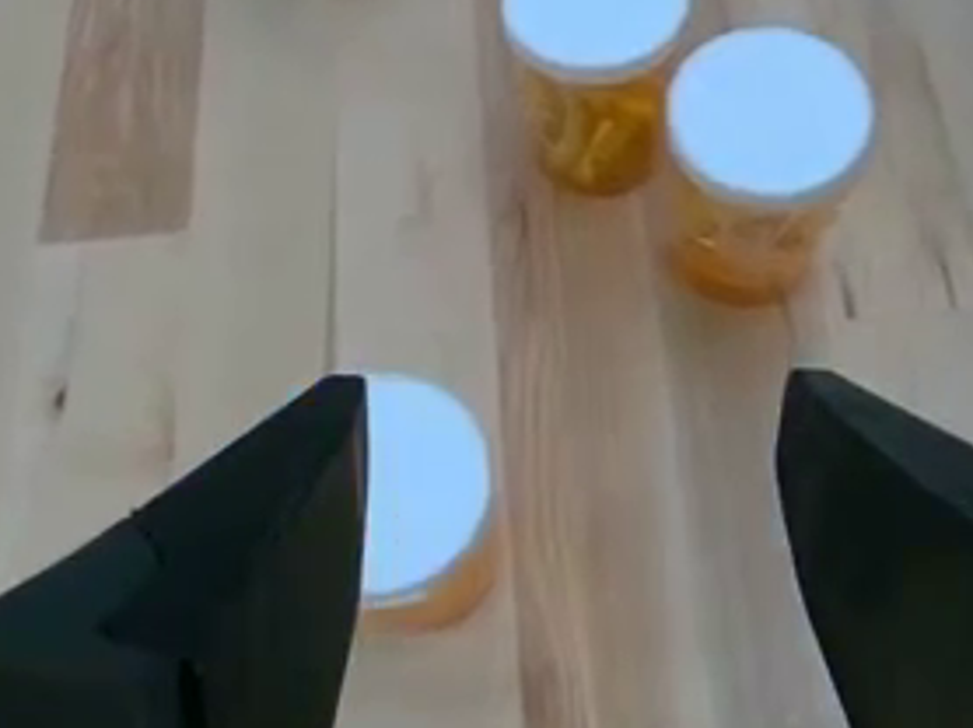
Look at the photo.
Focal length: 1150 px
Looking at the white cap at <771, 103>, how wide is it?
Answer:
The width across the white cap at <771, 103> works out to 4.4 centimetres.
